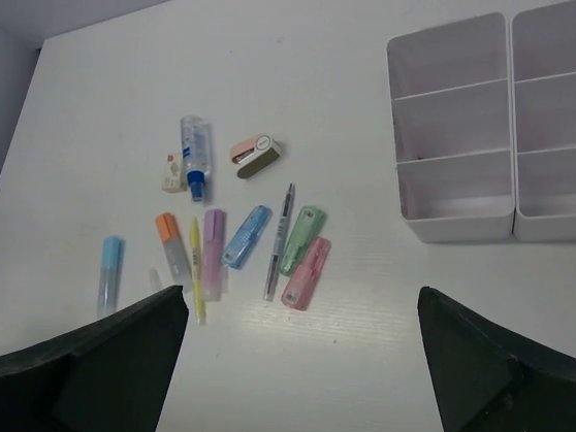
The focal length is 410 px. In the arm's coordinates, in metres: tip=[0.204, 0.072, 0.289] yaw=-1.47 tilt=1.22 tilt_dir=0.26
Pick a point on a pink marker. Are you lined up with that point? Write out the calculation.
Pink marker: at (297, 294)
Where the gripper would land if it went straight down: (424, 346)
Offset right in the picture: about -0.128 m
Offset up in the picture: about 0.056 m
Picture right, in the arm's axes = (cos(yaw), sin(yaw)) = (cos(-1.47), sin(-1.47)) = (0.101, -0.995)
Picture up, in the arm's axes = (-sin(yaw), cos(yaw)) = (0.995, 0.101)
Move = offset right * picture right + offset up * picture up = -0.128 * (0.101, -0.995) + 0.056 * (0.995, 0.101) = (0.043, 0.133) m
New position = tip + move = (0.204, 0.072) + (0.043, 0.133) = (0.247, 0.205) m
Length of the move = sqrt(0.043^2 + 0.133^2) = 0.140 m
Lined up (within 0.02 m)? 0.140 >= 0.02, so no
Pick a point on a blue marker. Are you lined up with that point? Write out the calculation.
Blue marker: at (235, 255)
Where the gripper would land if it went straight down: (424, 346)
Offset right in the picture: about -0.210 m
Offset up in the picture: about 0.110 m
Picture right, in the arm's axes = (cos(yaw), sin(yaw)) = (cos(-1.47), sin(-1.47)) = (0.101, -0.995)
Picture up, in the arm's axes = (-sin(yaw), cos(yaw)) = (0.995, 0.101)
Move = offset right * picture right + offset up * picture up = -0.210 * (0.101, -0.995) + 0.110 * (0.995, 0.101) = (0.088, 0.220) m
New position = tip + move = (0.204, 0.072) + (0.088, 0.220) = (0.292, 0.292) m
Length of the move = sqrt(0.088^2 + 0.220^2) = 0.237 m
Lined up (within 0.02 m)? 0.237 >= 0.02, so no
